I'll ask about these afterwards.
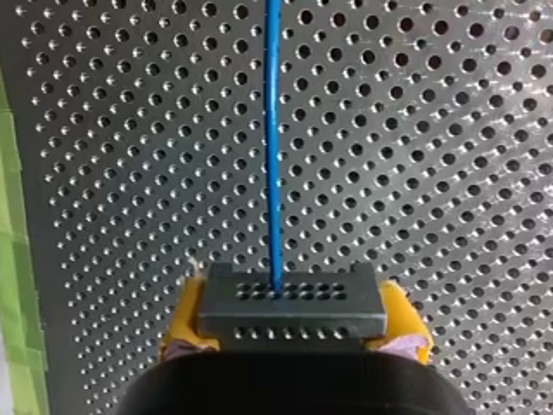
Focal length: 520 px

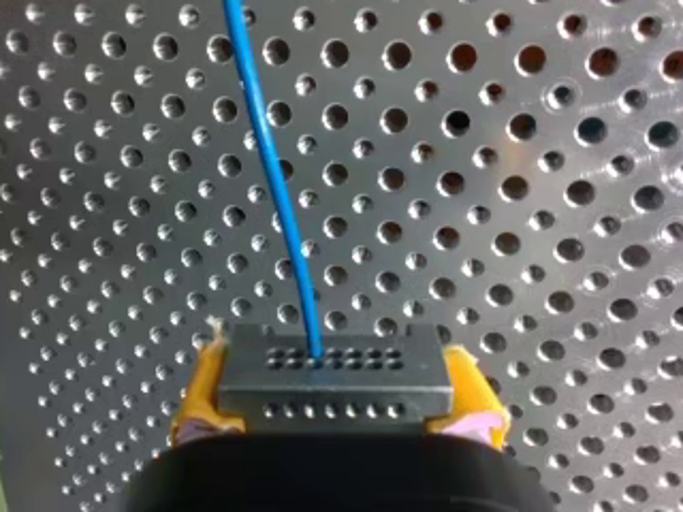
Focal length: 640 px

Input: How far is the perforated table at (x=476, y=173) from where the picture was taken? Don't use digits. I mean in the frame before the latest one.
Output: Three hundred forty-four millimetres.
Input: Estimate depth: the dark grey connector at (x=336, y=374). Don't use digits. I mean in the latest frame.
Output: One hundred ten millimetres.
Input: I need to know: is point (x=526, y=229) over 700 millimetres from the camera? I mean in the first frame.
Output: No.
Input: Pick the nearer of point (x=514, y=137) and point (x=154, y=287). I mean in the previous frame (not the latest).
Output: Point (x=514, y=137).
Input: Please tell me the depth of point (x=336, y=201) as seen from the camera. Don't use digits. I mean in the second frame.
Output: Two hundred thirty-one millimetres.
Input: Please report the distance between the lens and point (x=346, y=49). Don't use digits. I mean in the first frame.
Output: Three hundred twenty-four millimetres.
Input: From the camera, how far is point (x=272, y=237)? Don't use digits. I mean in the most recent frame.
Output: Two hundred forty-three millimetres.
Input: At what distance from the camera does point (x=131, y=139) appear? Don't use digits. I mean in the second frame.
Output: Two hundred forty-one millimetres.
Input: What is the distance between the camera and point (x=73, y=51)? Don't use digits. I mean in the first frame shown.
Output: Three hundred fifty-seven millimetres.
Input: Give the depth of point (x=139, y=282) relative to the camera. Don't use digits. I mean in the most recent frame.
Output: Two hundred sixty-nine millimetres.
